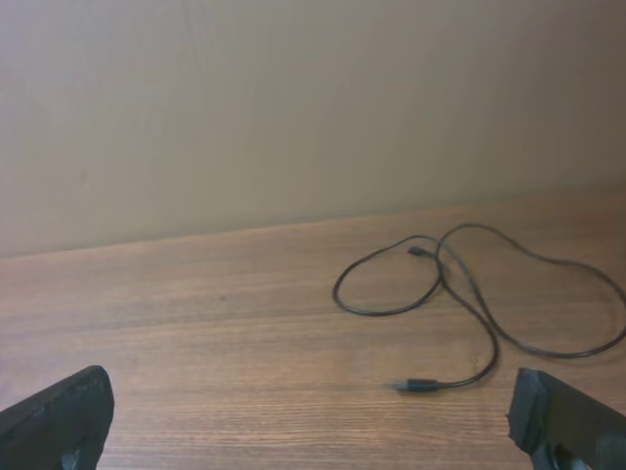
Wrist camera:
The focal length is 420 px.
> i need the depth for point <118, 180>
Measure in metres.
0.661 metres from the camera.
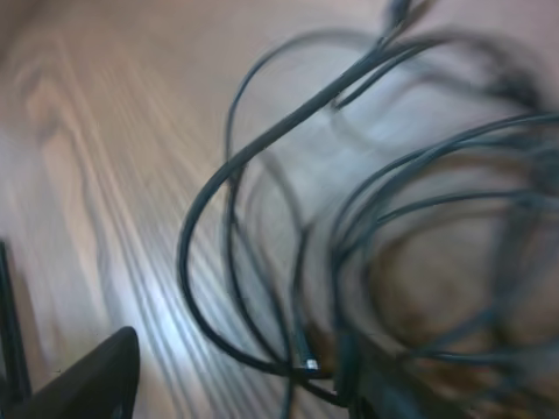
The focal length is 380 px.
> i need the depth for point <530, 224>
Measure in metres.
0.165 metres from the camera.
